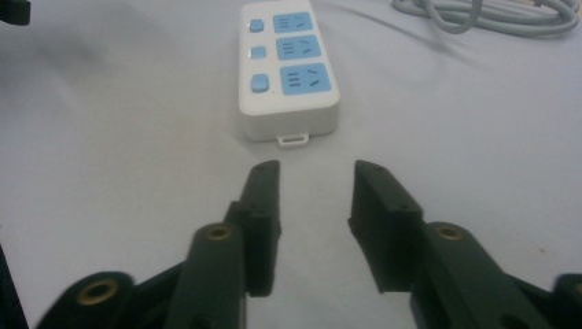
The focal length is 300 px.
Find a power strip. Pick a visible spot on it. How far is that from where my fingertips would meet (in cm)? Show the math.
Where the fingertips would meet: at (314, 181), depth: about 11.2 cm
Power strip: at (288, 71), depth: about 22.5 cm
Ahead = object depth - fingertip depth = 22.5 - 11.2 = 11.3 cm
Right of the fingertips: about -1.0 cm
Down from the fingertips: about -7.6 cm
Distance = sqrt(ahead^2 + right^2 + down^2) = sqrt(11.3^2 + (-1.0)^2 + (-7.6)^2) = 13.7 cm
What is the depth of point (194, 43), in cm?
31.2
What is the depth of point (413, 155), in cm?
21.0
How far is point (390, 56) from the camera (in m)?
0.281
